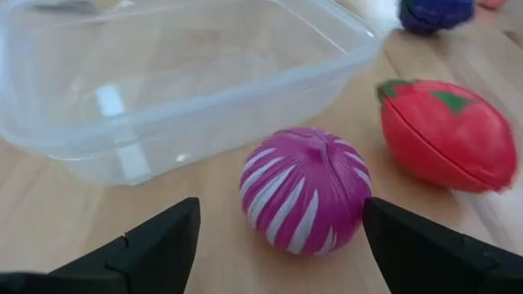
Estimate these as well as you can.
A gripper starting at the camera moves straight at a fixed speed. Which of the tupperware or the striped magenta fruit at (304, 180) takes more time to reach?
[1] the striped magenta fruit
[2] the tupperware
2
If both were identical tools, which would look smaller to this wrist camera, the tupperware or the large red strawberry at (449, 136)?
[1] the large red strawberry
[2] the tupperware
2
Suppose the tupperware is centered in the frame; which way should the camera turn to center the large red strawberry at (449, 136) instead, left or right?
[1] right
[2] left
1
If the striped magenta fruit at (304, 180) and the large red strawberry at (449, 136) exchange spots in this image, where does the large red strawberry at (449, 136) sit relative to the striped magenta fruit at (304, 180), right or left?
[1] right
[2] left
2
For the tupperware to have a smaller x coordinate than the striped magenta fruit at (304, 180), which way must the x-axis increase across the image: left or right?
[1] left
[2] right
2
